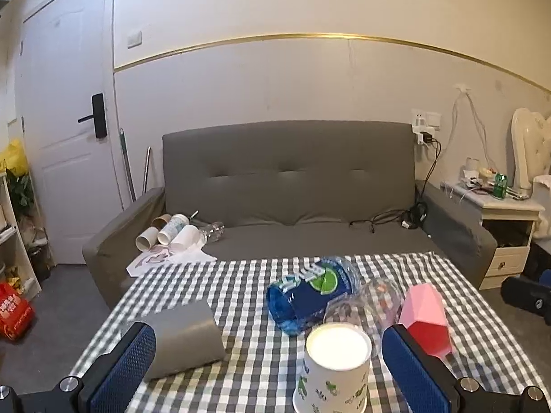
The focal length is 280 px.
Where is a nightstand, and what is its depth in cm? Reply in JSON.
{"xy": [497, 216], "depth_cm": 89.3}
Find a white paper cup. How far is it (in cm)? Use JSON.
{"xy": [332, 388], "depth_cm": 18.9}
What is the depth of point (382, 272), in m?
0.420
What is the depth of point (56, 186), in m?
1.388
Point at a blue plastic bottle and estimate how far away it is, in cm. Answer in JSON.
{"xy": [297, 299], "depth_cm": 30.3}
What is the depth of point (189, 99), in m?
1.154
